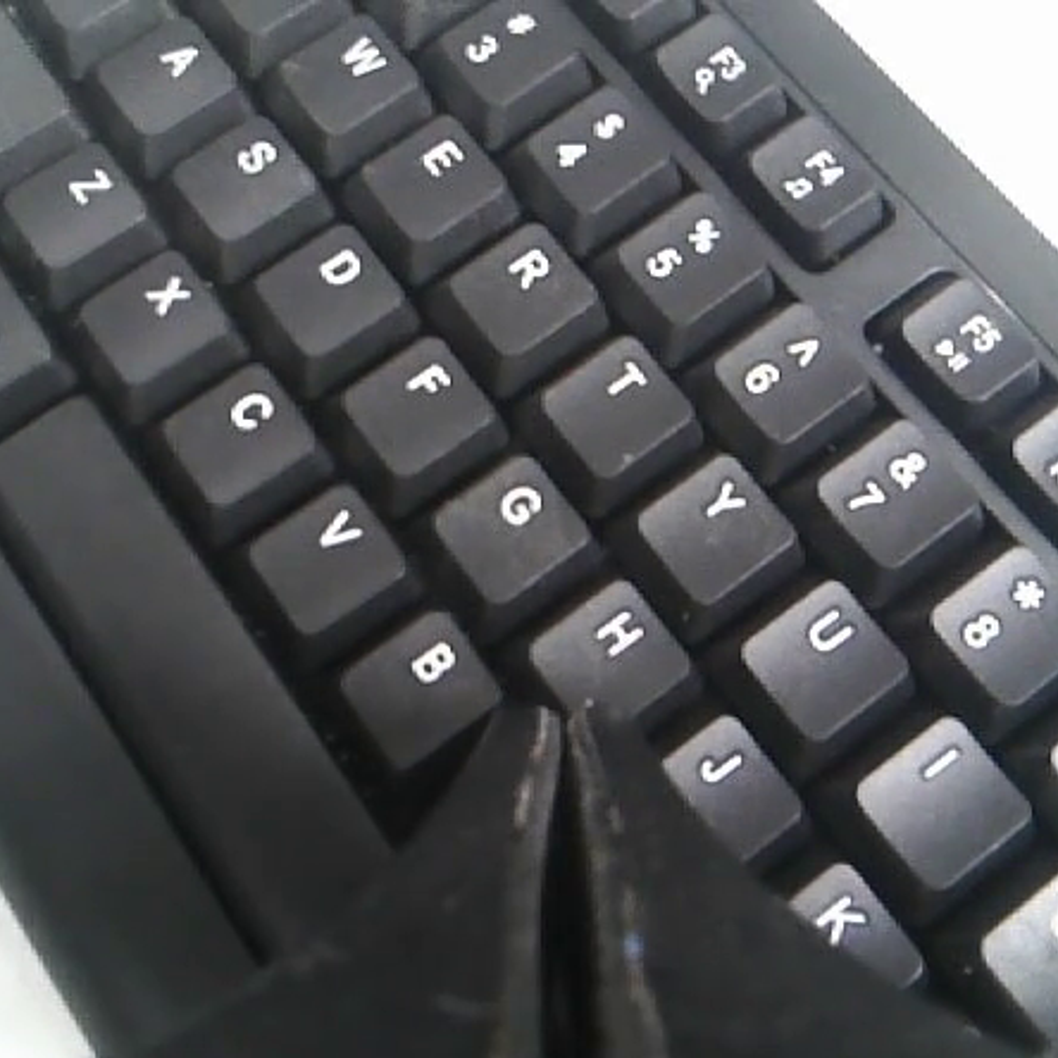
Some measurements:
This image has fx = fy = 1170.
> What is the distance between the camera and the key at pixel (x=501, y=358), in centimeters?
14.0 cm
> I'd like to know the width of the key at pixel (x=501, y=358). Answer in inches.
0.7 in
